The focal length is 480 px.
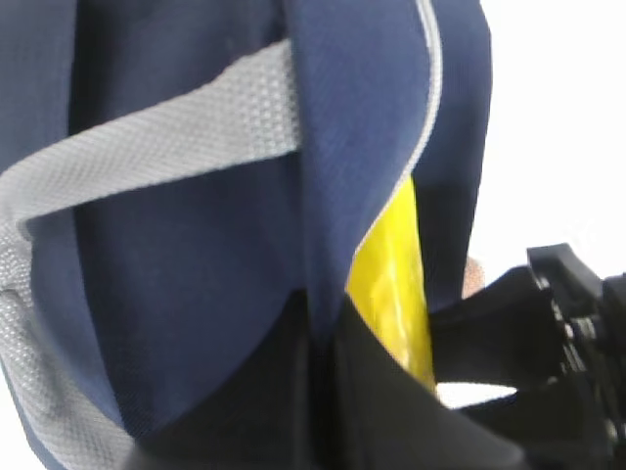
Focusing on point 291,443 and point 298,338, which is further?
point 298,338

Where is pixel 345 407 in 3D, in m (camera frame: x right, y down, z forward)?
(0.005, 0.028, 0.071)

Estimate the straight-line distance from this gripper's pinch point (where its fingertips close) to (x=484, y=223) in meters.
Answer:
0.40

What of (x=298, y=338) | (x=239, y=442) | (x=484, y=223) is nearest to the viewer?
(x=239, y=442)

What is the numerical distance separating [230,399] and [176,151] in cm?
5.0

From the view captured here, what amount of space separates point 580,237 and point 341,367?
1.928 feet

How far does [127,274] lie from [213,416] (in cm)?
6.6

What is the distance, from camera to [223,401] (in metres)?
0.07

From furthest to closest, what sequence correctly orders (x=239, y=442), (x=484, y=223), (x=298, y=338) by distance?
1. (x=484, y=223)
2. (x=298, y=338)
3. (x=239, y=442)

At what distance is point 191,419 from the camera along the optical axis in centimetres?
6.5

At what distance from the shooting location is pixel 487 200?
481 millimetres

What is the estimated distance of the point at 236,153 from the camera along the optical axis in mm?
94

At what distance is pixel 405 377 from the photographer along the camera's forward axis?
80 mm

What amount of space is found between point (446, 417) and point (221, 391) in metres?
0.03

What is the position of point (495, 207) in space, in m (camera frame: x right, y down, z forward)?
(0.185, -0.012, 0.489)

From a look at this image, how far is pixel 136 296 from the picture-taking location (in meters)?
0.12

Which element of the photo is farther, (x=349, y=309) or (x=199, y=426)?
(x=349, y=309)

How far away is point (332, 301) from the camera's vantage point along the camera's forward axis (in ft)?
0.33

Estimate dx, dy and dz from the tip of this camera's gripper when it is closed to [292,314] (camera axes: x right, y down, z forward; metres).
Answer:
(-0.006, -0.011, -0.017)

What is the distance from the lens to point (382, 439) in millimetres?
60

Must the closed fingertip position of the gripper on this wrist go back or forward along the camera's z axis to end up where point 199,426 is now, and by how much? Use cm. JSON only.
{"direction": "back", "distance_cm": 5.8}

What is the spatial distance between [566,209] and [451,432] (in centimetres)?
56.7

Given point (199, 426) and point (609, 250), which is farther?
point (609, 250)

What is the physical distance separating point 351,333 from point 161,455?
4.8 cm

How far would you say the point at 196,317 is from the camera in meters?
0.12

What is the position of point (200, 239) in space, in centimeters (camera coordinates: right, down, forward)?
(-2.8, 0.5, 12.1)
